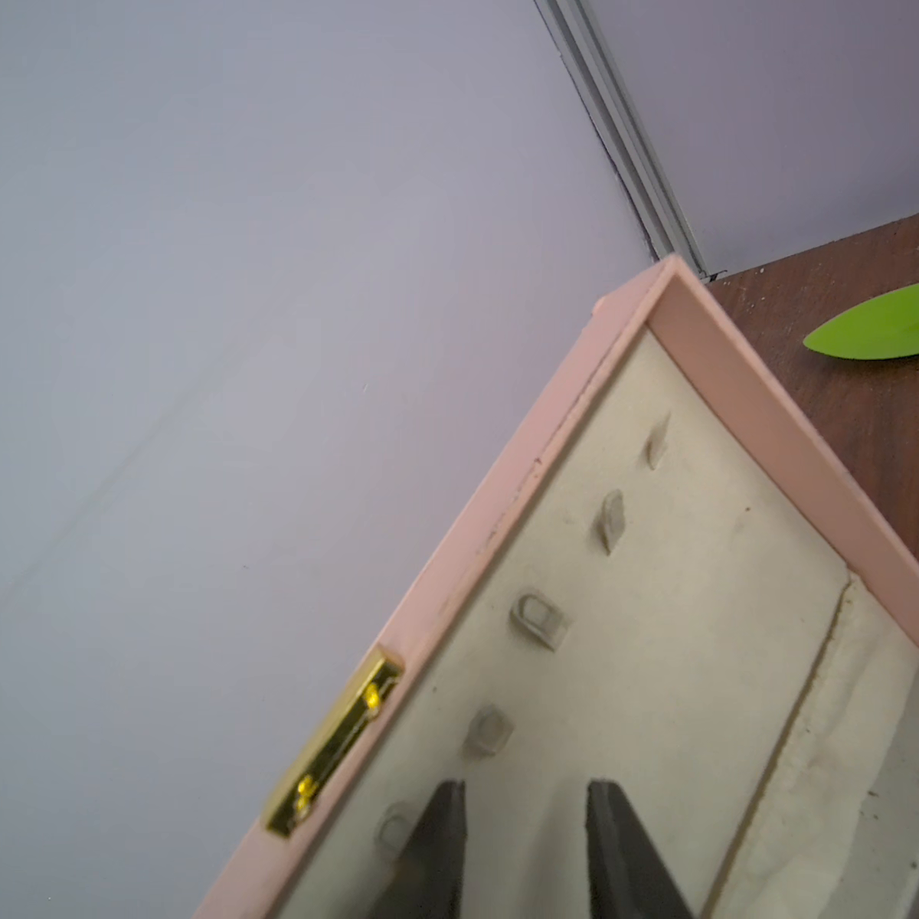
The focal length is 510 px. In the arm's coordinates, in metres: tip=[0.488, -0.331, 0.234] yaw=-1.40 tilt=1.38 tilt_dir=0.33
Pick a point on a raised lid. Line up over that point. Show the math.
Raised lid: at (695, 638)
Where the gripper would land: (716, 884)
Offset right in the image ≈ 0.024 m, after correcting for the viewing angle (in raw pixels, the point is left of the landing spot)
Offset up in the image ≈ 0.044 m
Image right, in the arm's axes = (cos(yaw), sin(yaw)) = (cos(-1.40), sin(-1.40)) = (0.170, -0.985)
Image up, in the arm's axes = (-sin(yaw), cos(yaw)) = (0.985, 0.170)
Move = offset right * image right + offset up * image up = 0.024 * (0.170, -0.985) + 0.044 * (0.985, 0.170) = (0.047, -0.016) m
Target = tip + move = (0.488, -0.331) + (0.047, -0.016) = (0.535, -0.347) m
Length of the move = sqrt(0.047^2 + (-0.016)^2) = 0.050 m
Lined up already (within 0.02 m)? 0.050 >= 0.02, so no
